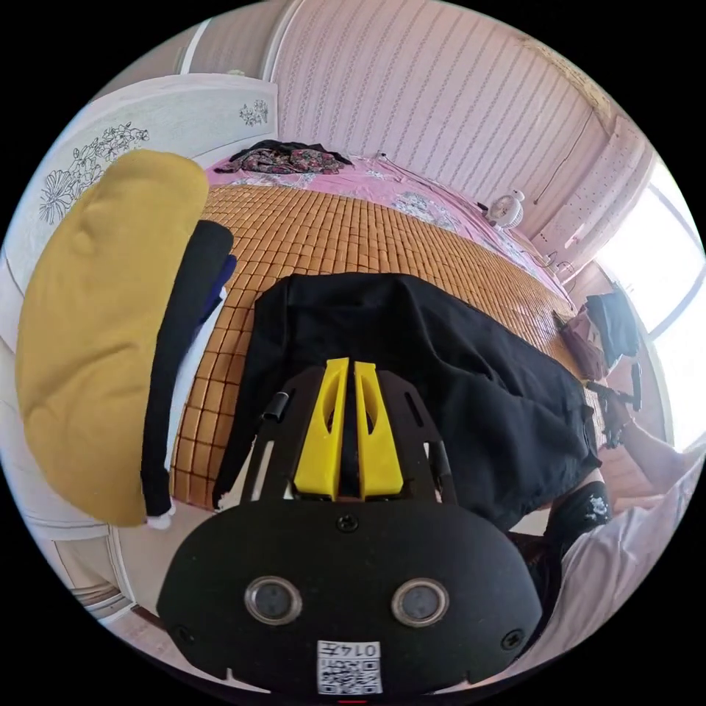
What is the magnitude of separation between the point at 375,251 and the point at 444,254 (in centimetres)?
24.5

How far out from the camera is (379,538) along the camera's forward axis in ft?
0.14

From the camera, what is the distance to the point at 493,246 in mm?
739

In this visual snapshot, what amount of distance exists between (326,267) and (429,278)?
0.24m

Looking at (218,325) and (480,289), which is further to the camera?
(480,289)

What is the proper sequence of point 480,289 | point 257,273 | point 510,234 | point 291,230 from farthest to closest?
point 510,234 > point 480,289 > point 291,230 > point 257,273

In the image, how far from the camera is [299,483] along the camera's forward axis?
0.06m

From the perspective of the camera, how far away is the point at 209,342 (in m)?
0.25

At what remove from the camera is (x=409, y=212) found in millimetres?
641

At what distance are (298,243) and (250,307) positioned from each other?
0.653 ft

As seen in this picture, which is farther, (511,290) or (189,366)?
(511,290)

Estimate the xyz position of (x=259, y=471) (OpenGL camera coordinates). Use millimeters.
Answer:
(-34, -39, -62)

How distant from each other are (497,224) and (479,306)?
3.210 ft

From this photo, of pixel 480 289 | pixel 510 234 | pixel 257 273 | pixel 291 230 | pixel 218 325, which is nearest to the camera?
pixel 218 325

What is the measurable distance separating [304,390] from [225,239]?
0.628 feet

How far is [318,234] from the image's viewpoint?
41.9cm

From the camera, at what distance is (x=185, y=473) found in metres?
0.17

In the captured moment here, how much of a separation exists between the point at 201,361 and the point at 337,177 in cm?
90.9

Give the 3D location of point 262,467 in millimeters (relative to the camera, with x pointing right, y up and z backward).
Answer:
(-33, -38, -63)

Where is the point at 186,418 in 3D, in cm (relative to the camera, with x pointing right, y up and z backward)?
(-20.7, -7.1, -19.7)

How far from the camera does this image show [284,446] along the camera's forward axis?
7.1 centimetres

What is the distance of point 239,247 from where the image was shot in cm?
34.5
